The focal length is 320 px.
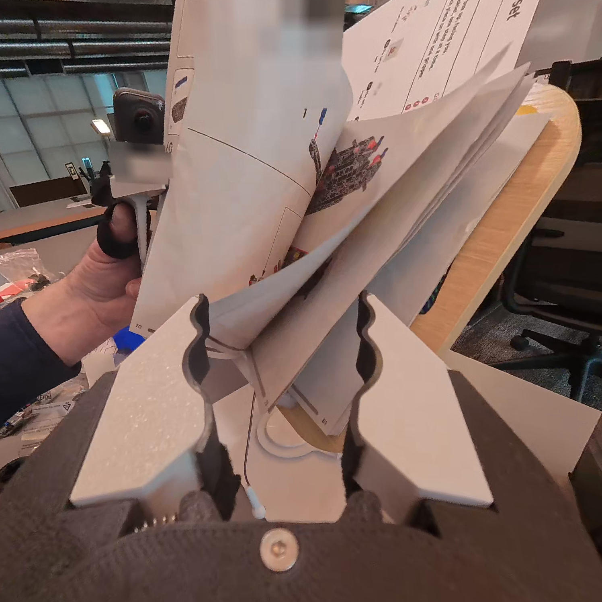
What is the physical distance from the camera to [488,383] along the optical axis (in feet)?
1.404

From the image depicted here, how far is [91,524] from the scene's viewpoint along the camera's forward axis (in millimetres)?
51

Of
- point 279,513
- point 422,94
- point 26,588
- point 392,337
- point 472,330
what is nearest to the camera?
point 26,588

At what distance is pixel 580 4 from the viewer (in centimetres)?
490.4

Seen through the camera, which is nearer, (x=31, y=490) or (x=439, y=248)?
(x=31, y=490)

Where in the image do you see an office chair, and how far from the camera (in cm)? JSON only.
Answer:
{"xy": [579, 349], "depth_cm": 120.7}

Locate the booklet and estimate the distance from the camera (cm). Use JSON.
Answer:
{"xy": [252, 190], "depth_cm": 17.3}

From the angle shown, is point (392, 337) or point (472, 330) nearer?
point (392, 337)

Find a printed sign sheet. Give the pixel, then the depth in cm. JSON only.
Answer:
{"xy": [440, 23], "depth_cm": 26.8}

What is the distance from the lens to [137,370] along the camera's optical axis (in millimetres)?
85

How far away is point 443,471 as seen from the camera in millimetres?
64

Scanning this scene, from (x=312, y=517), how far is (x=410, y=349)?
273mm

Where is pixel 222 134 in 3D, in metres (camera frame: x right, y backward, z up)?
(-0.039, -0.163, 0.079)

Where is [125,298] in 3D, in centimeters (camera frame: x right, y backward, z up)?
(-16.6, -29.6, 0.1)

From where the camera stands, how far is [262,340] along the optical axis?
0.216 metres

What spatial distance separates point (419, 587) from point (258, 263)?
0.540 feet

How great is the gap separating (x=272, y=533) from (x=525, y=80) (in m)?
0.181

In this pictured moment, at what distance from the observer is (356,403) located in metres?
0.079

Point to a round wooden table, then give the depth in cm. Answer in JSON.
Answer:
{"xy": [503, 211], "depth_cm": 17.0}

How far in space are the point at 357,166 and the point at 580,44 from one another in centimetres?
701.5

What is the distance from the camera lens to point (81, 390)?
506mm
